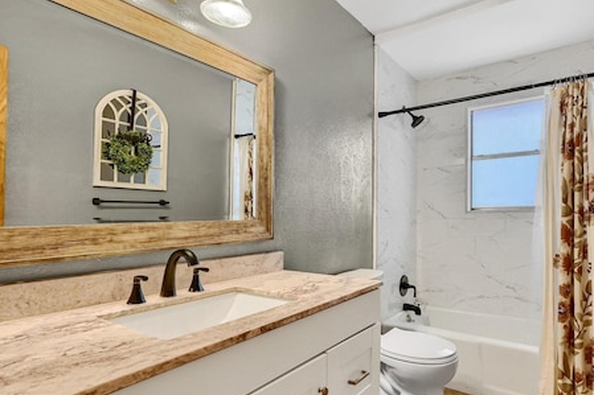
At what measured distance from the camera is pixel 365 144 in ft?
7.77

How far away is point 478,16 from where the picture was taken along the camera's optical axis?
215 cm

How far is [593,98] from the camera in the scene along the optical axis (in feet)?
6.07

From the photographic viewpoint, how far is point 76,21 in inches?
45.4

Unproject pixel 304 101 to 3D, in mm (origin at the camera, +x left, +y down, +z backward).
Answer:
(-56, -507, -1907)

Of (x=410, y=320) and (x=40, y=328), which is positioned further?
(x=410, y=320)

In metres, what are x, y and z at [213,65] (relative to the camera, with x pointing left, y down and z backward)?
(0.32, -0.53, -1.50)

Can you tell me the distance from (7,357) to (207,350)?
352 mm

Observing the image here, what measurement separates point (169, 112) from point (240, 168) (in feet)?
1.15

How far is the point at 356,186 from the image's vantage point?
226 centimetres

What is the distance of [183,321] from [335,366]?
51 cm

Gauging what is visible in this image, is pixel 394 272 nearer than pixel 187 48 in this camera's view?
No

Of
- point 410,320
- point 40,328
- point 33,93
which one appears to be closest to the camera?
point 40,328

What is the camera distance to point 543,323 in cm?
188

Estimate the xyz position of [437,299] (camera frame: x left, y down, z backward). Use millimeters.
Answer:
(-1229, 890, -2889)

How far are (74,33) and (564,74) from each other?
2.97 m

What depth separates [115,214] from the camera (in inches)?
46.7

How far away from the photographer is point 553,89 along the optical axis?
79.0 inches

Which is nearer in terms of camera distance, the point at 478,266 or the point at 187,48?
the point at 187,48

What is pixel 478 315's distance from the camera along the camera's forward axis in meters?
2.65

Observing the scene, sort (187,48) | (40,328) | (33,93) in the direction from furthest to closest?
(187,48)
(33,93)
(40,328)

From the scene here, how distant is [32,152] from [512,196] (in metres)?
2.91

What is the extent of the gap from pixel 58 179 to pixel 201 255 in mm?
524
